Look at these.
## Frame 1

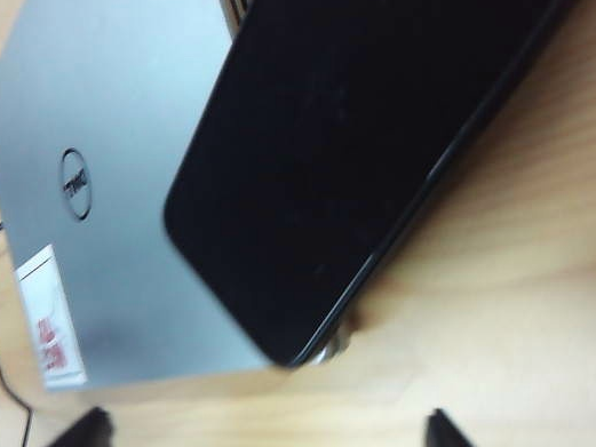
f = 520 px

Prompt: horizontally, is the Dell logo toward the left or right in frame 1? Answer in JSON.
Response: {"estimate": "left"}

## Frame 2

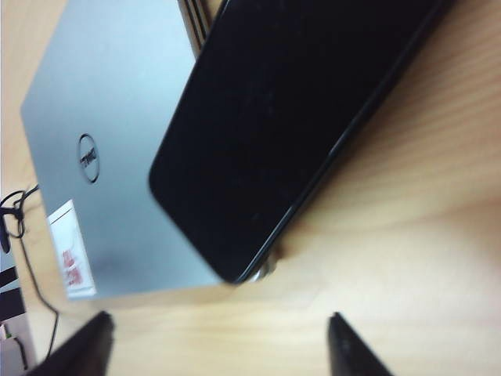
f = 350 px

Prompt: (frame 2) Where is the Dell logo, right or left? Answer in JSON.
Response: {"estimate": "left"}

